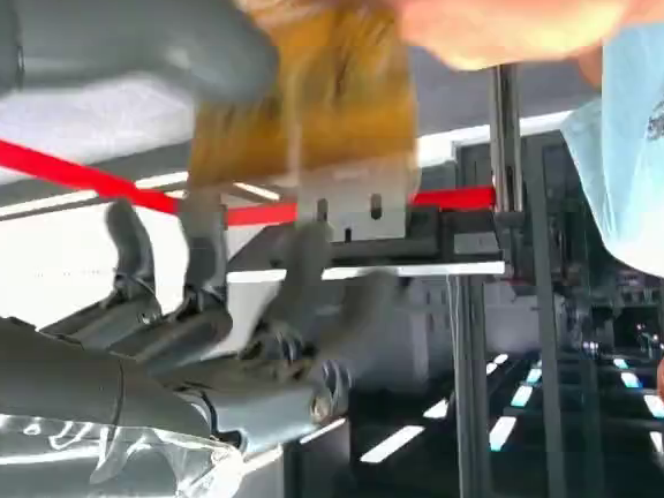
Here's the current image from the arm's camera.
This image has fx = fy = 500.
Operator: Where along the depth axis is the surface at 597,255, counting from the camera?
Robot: Approx. 334.0 centimetres
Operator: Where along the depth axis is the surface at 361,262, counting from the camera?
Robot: Approx. 89.3 centimetres
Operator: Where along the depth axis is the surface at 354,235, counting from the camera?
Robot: Approx. 91.9 centimetres
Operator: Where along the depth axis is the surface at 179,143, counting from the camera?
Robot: Approx. 318.2 centimetres
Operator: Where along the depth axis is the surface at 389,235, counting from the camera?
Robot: Approx. 90.4 centimetres
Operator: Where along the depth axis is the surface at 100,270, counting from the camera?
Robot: Approx. 301.8 centimetres
